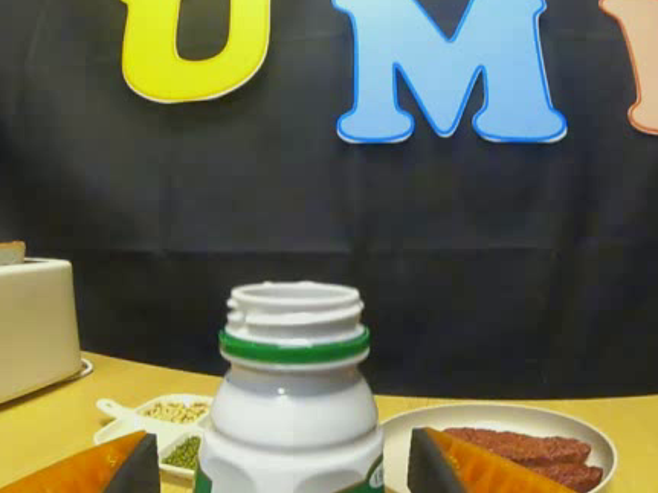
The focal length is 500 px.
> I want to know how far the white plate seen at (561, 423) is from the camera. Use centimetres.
34.4 cm
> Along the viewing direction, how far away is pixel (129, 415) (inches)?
16.6 in
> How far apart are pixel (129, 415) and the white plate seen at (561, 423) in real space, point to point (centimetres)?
38.1 cm
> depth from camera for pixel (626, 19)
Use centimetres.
63.9 cm
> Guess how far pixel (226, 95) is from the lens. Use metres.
0.830 m
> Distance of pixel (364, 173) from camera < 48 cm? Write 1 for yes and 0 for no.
0
